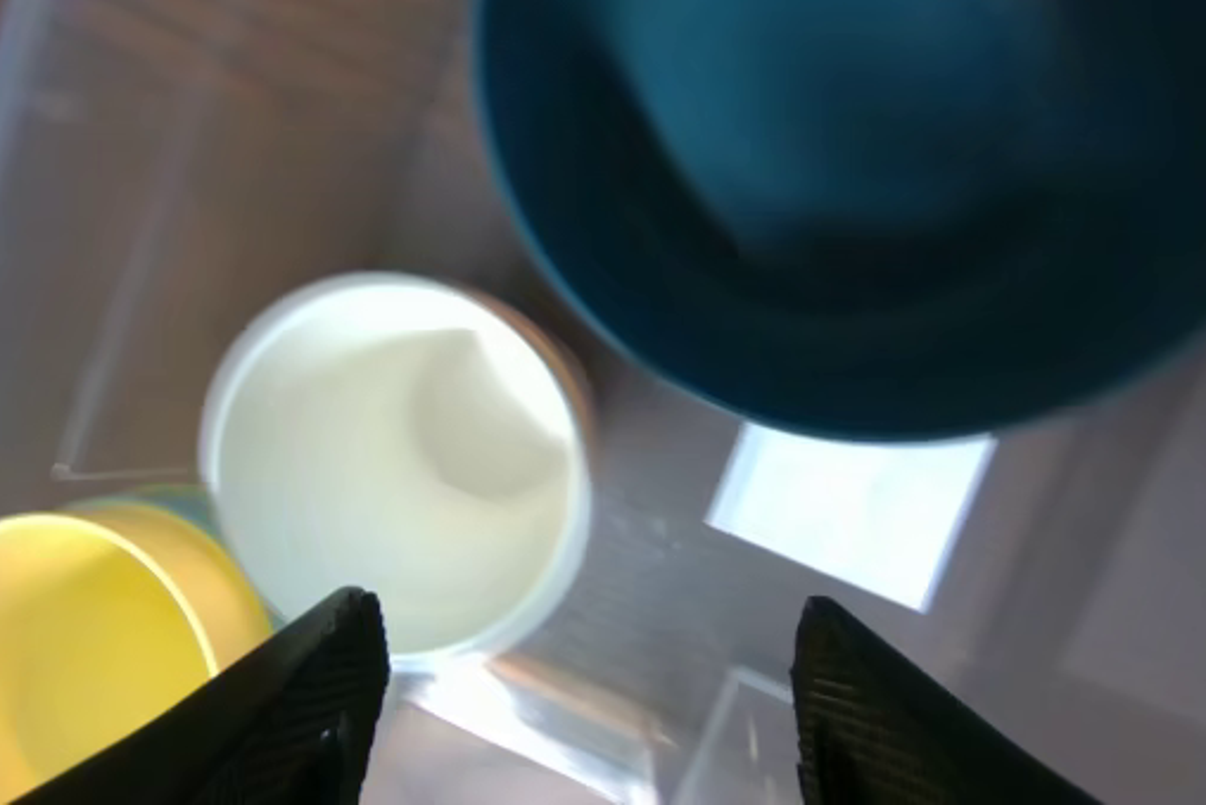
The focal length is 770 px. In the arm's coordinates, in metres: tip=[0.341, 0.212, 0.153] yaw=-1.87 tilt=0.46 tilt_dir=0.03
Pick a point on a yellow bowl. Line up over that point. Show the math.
Yellow bowl: at (77, 613)
Spot straight below the gripper: (656, 482)
Gap right in the picture ≈ -0.138 m
Gap up in the picture ≈ -0.026 m
Picture right, in the arm's axes = (cos(yaw), sin(yaw)) = (cos(-1.87), sin(-1.87)) = (-0.295, -0.956)
Picture up, in the arm's axes = (-sin(yaw), cos(yaw)) = (0.956, -0.295)
Move = gap right × picture right + gap up × picture up = -0.138 × (-0.295, -0.956) + (-0.026) × (0.956, -0.295) = (0.016, 0.140) m
New position = tip + move = (0.341, 0.212) + (0.016, 0.140) = (0.357, 0.352) m
Distance to move = √(0.016² + 0.140²) = 0.141 m
Lined up before the move (within 0.02 m)? 0.141 ≥ 0.02, so no
